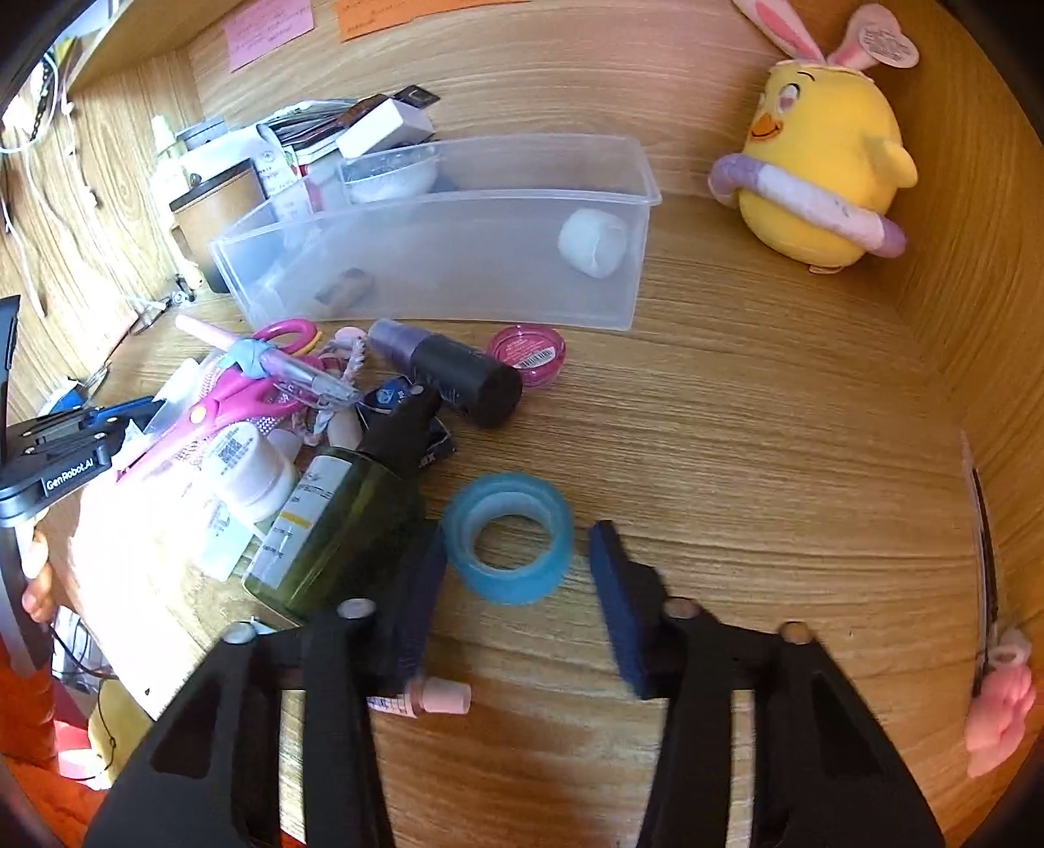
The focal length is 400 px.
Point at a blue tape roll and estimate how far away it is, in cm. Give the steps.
Pixel: (494, 496)
Endpoints: (500, 474), (519, 604)
Apparent span = √((519 − 500)² + (604 − 474)²) = 131 px
True span ≈ 4.0 cm
Depth = focal length × true span / apparent span = 400 × 4.0 / 131 = 12.2 cm
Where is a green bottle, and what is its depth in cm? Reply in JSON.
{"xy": [353, 513], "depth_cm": 9.9}
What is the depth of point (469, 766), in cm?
8.5
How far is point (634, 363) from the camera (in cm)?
17.9
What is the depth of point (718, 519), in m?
0.127
